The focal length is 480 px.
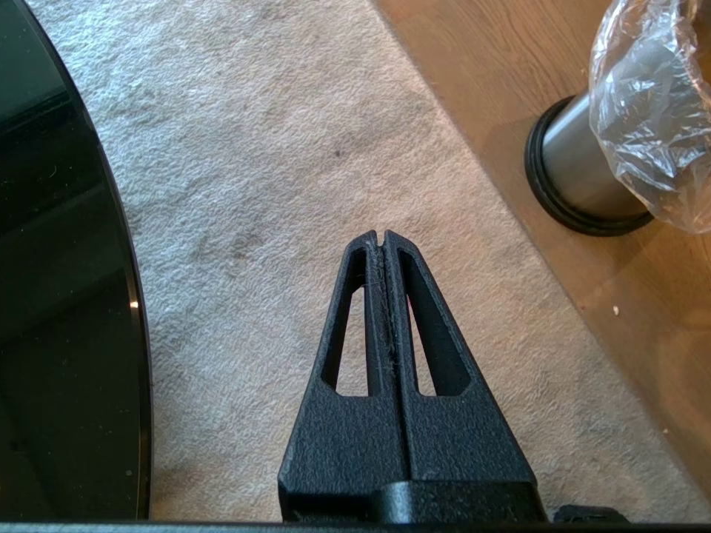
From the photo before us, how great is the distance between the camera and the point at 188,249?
0.703 m

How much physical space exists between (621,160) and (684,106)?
6.8 cm

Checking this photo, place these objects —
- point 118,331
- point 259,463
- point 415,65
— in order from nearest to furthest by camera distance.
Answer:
point 118,331 → point 259,463 → point 415,65

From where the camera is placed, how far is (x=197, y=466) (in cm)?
63.7

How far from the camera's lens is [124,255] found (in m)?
0.247

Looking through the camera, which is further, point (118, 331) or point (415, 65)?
point (415, 65)

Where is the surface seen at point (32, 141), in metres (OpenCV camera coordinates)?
(-0.173, -0.067, 0.253)

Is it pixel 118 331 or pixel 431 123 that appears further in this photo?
pixel 431 123

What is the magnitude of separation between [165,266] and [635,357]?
2.295 feet

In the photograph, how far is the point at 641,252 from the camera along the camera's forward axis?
29.76 inches

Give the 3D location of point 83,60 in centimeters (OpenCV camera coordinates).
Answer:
(-43.5, -32.9, 75.9)

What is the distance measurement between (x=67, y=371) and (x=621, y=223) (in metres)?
0.750

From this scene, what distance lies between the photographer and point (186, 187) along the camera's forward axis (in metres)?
0.723

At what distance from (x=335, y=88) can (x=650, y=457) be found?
718 mm

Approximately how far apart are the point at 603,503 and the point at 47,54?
30.39 inches

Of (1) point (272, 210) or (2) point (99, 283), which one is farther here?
(1) point (272, 210)

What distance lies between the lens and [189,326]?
2.225 ft

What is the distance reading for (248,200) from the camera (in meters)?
0.725

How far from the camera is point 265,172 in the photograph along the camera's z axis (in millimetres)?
737

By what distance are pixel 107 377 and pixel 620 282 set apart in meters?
0.730

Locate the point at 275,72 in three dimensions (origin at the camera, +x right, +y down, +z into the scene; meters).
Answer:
(-0.129, -0.309, 0.775)

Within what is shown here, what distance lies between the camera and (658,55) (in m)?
0.469

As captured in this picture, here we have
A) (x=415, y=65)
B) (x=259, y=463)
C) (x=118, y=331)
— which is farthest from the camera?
(x=415, y=65)
